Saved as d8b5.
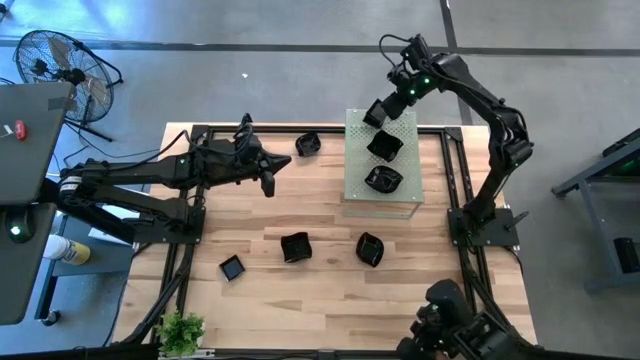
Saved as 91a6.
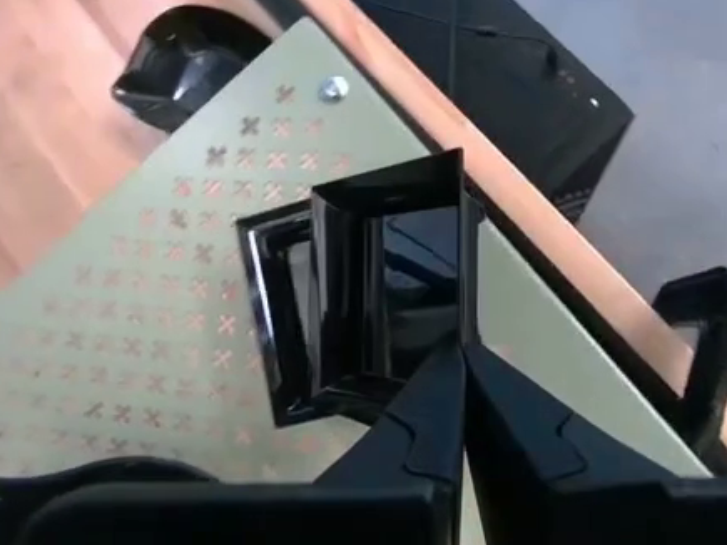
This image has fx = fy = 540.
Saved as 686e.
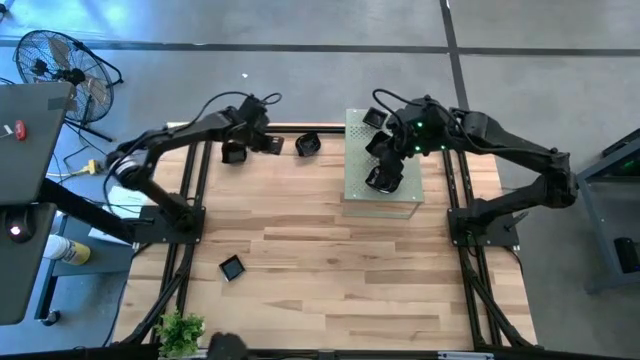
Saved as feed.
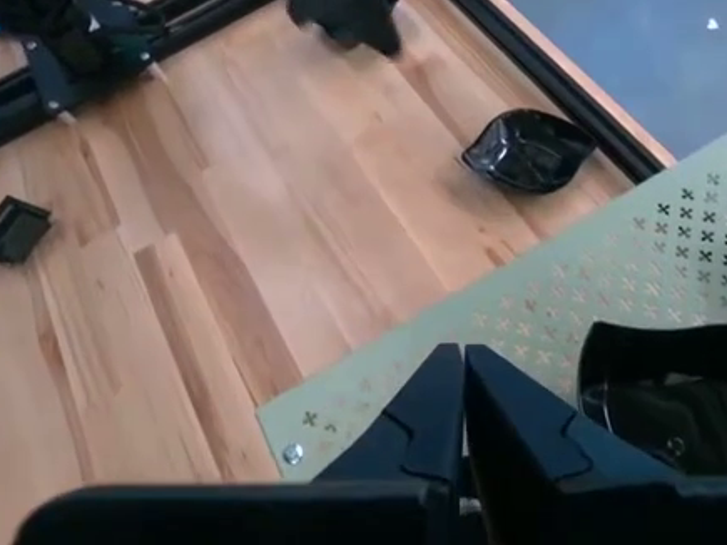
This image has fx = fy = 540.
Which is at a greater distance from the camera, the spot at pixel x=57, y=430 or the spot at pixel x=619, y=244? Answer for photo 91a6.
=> the spot at pixel x=619, y=244
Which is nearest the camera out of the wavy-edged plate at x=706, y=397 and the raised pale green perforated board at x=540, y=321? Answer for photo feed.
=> the wavy-edged plate
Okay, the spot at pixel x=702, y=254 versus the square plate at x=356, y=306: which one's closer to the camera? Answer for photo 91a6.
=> the square plate at x=356, y=306
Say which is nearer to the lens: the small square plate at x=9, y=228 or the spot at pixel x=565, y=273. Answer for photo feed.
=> the spot at pixel x=565, y=273
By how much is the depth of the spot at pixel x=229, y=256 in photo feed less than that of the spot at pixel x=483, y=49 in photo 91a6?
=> 18.9 centimeters
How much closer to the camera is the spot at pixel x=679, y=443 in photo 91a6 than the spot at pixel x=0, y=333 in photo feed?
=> 37.6 centimeters
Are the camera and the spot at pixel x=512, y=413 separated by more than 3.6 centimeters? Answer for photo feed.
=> yes
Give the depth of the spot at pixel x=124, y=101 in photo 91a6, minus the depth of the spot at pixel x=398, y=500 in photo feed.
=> 33.6 centimeters
